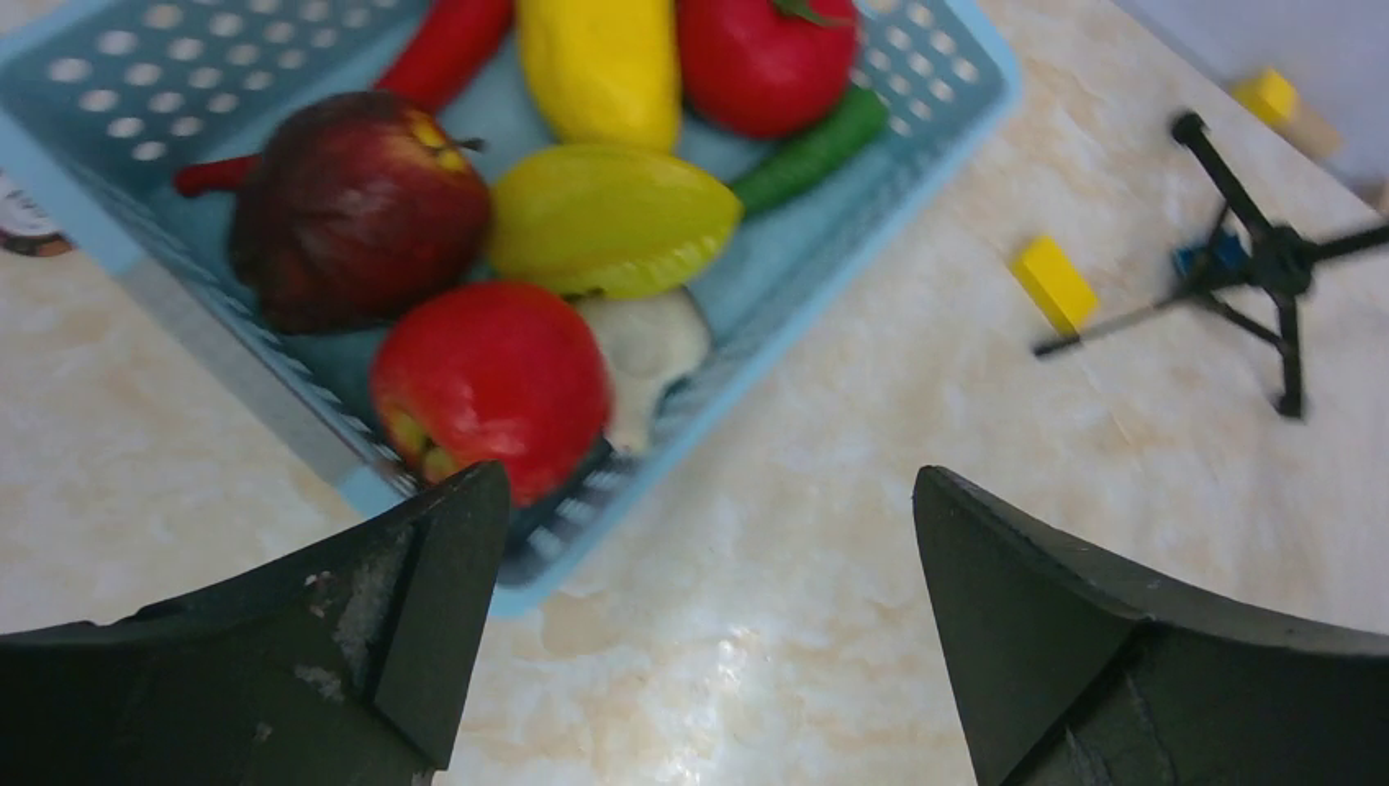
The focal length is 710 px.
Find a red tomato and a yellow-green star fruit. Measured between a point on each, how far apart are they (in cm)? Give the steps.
Red tomato: pixel (762, 56), depth ≈ 28.1 cm
Yellow-green star fruit: pixel (615, 215), depth ≈ 25.7 cm
Gap in the image plane ≈ 8.9 cm
Depth gap = 28.1 - 25.7 = 2.4 cm
Straight-line distance = √(gap in the image plane² + depth gap²) = √(8.9² + 2.4²) = 9.2 cm
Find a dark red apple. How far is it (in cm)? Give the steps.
Position in the image: (352, 203)
Edge pixels: (228, 233), (487, 186)
Span in pixels = √((487 - 228)² + (233 - 186)²) = 263 px
True span ≈ 8.5 cm
Depth = focal length × true span / span in pixels = 710 × 8.5 / 263 = 22.9 cm
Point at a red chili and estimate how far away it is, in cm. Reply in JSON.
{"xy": [434, 49], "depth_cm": 27.5}
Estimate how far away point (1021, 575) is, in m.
0.097
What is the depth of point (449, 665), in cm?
11.8
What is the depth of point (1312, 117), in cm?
47.4
